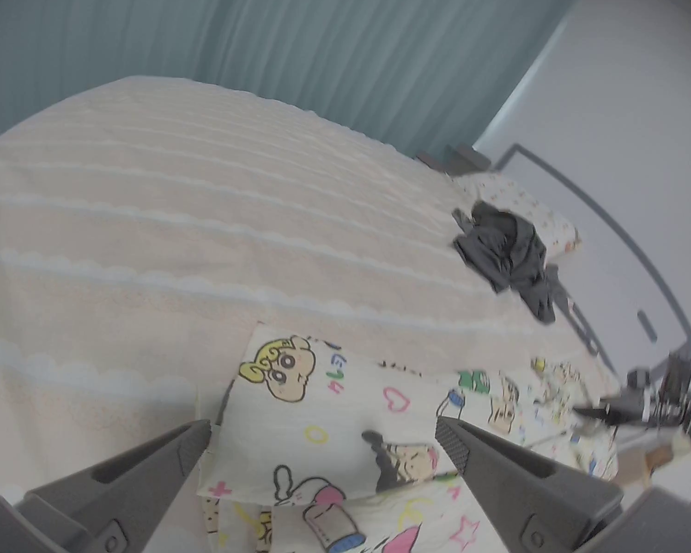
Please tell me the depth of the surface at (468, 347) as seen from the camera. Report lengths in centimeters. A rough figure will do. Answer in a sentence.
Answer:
The camera sees the surface at (468, 347) at a depth of 25 cm.
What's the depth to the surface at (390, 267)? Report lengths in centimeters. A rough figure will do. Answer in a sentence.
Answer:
Relative to the camera, the surface at (390, 267) sits at a depth of 29 cm.
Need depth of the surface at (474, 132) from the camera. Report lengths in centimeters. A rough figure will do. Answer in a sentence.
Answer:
From where the picture was taken, the surface at (474, 132) is about 156 cm away.
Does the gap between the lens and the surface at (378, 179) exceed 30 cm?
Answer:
yes
